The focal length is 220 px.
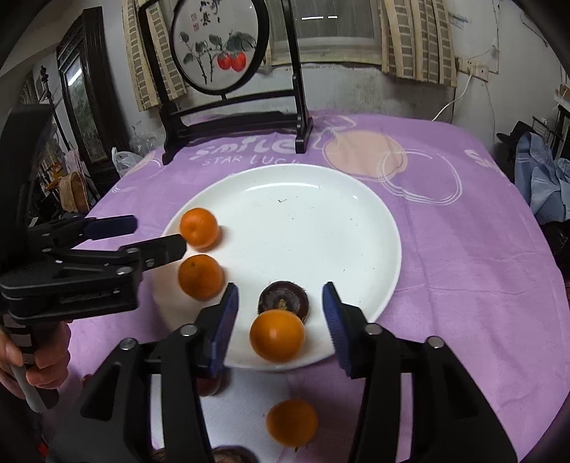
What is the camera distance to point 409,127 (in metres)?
0.39

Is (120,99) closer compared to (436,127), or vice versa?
(436,127)

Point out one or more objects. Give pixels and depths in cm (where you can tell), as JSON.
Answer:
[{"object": "dark brown fruit", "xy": [283, 301], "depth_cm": 16.6}, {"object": "framed round painting", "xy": [217, 46]}, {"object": "orange", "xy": [277, 335], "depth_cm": 12.4}]

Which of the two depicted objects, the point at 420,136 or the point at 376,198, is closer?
the point at 376,198

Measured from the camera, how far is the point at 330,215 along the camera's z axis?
0.26 m

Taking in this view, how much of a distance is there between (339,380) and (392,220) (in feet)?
0.50

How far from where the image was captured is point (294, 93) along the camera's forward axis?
371 millimetres

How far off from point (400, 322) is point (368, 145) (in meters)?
0.31

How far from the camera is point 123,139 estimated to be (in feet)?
3.77

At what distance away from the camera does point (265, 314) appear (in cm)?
13.7

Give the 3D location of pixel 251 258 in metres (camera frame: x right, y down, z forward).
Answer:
(-0.032, 0.028, 0.231)

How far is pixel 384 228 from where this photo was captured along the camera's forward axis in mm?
201

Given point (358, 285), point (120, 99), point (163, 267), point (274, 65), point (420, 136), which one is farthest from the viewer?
point (120, 99)

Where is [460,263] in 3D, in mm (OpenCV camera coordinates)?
(192, 33, 176)

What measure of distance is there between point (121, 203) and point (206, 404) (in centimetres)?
41.1

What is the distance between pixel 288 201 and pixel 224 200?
0.09 metres

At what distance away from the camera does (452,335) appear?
0.13m

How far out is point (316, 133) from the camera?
43.1 centimetres
